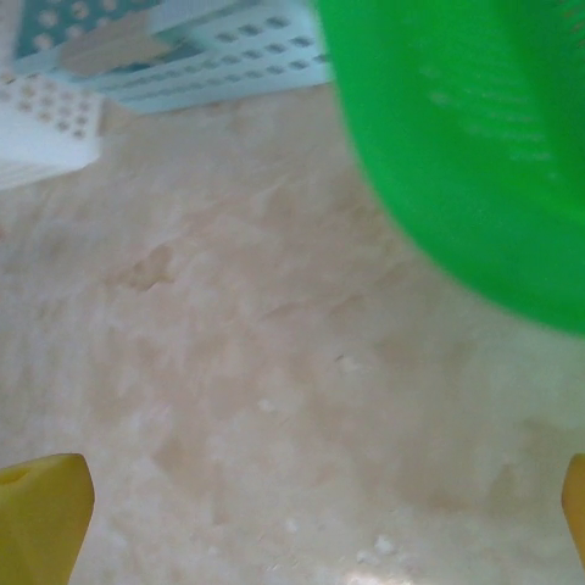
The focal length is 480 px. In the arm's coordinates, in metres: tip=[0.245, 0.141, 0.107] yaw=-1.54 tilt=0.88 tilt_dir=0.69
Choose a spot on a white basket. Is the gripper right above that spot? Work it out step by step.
White basket: pixel (10, 131)
Going straight down, the gripper lands at: (491, 440)
Error right in the picture ≈ -0.262 m
Error up in the picture ≈ 0.180 m
Picture right, in the arm's axes = (cos(yaw), sin(yaw)) = (cos(-1.54), sin(-1.54)) = (0.031, -1.000)
Picture up, in the arm's axes = (-sin(yaw), cos(yaw)) = (1.000, 0.031)
Move = error right * picture right + error up * picture up = -0.262 * (0.031, -1.000) + 0.180 * (1.000, 0.031) = (0.172, 0.268) m
Target = tip + move = (0.245, 0.141) + (0.172, 0.268) = (0.417, 0.409) m
Distance to move = sqrt(0.172^2 + 0.268^2) = 0.318 m
Lined up (within 0.02 m)? 0.318 >= 0.02, so no
